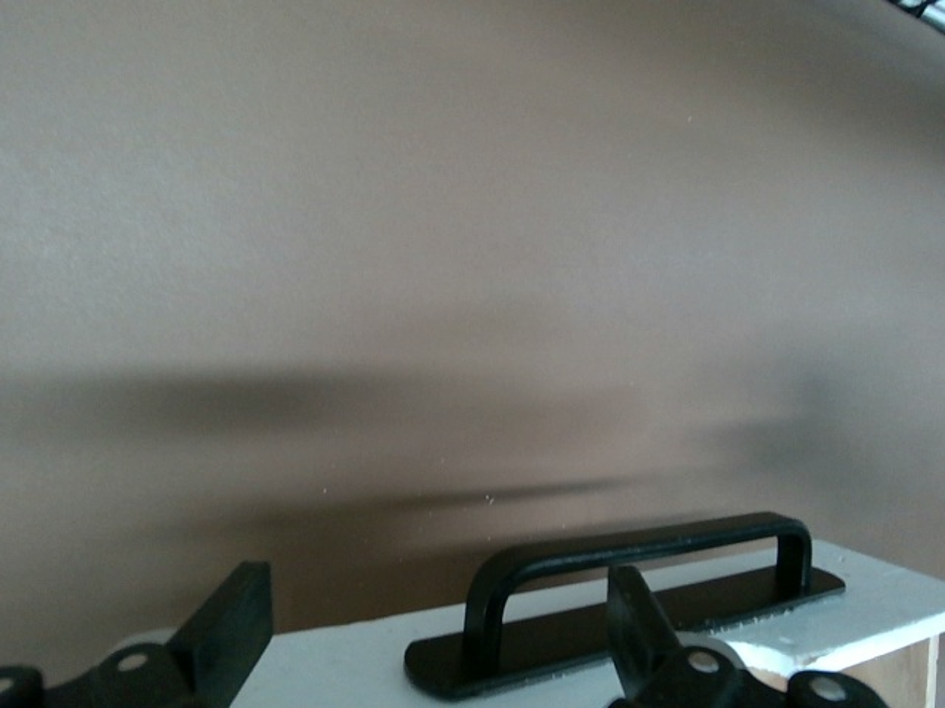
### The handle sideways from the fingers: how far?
2.2 cm right

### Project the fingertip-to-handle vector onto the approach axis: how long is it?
approx. 2.5 cm

